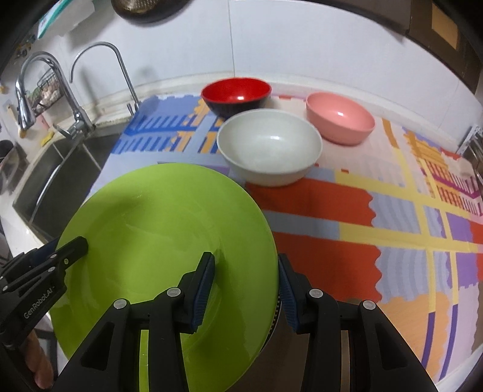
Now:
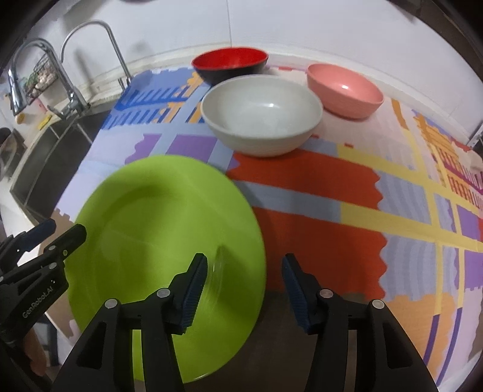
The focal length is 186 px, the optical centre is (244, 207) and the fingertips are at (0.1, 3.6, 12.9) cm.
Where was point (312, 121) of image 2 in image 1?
[314, 156]
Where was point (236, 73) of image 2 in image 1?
[243, 107]
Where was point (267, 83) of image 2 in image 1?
[272, 117]
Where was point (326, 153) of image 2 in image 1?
[325, 180]
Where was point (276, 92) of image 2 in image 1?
[281, 127]
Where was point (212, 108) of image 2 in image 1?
[225, 142]
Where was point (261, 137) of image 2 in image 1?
[270, 171]
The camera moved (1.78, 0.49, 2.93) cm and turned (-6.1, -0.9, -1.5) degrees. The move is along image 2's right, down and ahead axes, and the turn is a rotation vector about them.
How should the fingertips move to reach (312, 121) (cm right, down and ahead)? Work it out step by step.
In image 1: (314, 156)
Lens distortion: too large to triangulate
Depth ~ 17.2 cm
Right of the camera ~ 7.2 cm
Down from the camera ~ -9.1 cm
Offset = (right, down, depth) - fingertips = (7.2, -9.1, 17.2) - (0.1, 3.6, 12.9) = (7.1, -12.7, 4.3) cm
Would the fingertips close on that exact spot? no
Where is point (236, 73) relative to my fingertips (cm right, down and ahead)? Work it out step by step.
In image 1: (243, 107)
Lens distortion: too large to triangulate
Depth ~ 20.6 cm
Right of the camera ~ -1.1 cm
Down from the camera ~ -18.3 cm
Offset = (right, down, depth) - fingertips = (-1.1, -18.3, 20.6) - (0.1, 3.6, 12.9) = (-1.2, -21.9, 7.7) cm
Would the fingertips close on that exact spot? no
